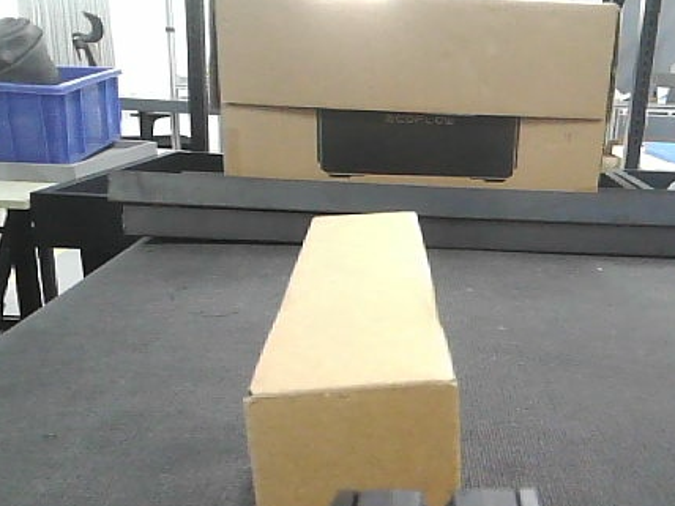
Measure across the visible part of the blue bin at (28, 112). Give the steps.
Physical size ~ 15.2 cm
Edges: (28, 84), (28, 163)
Size in the image = 163 - 84 = 79 px
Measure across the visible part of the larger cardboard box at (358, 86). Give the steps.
Physical size ~ 47.0 cm
Edges: (218, 79), (609, 99)
Size in the image = sqrt((609 - 218)**2 + (99 - 79)**2) = 392 px
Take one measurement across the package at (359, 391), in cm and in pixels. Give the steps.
Physical size ~ 6.4 cm
Edges: (244, 407), (455, 379)
Size in the image = sqrt((455 - 244)**2 + (407 - 379)**2) = 213 px
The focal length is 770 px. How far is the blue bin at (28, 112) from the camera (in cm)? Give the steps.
Depth = focal length * physical size / size in the image = 770 * 15.2 / 79 = 148.2 cm
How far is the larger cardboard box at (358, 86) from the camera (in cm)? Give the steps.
Depth = focal length * physical size / size in the image = 770 * 47.0 / 392 = 92.3 cm
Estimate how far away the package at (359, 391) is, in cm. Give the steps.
Depth = focal length * physical size / size in the image = 770 * 6.4 / 213 = 23.1 cm
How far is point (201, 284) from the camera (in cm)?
80.4
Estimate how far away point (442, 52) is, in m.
0.919
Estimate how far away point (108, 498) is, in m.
0.419
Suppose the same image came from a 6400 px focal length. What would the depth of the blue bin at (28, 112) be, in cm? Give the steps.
Depth = focal length * physical size / size in the image = 6400 * 15.2 / 79 = 1231.4 cm
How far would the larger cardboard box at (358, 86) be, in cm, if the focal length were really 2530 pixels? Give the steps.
Depth = focal length * physical size / size in the image = 2530 * 47.0 / 392 = 303.3 cm
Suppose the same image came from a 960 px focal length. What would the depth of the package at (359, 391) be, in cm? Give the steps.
Depth = focal length * physical size / size in the image = 960 * 6.4 / 213 = 28.8 cm
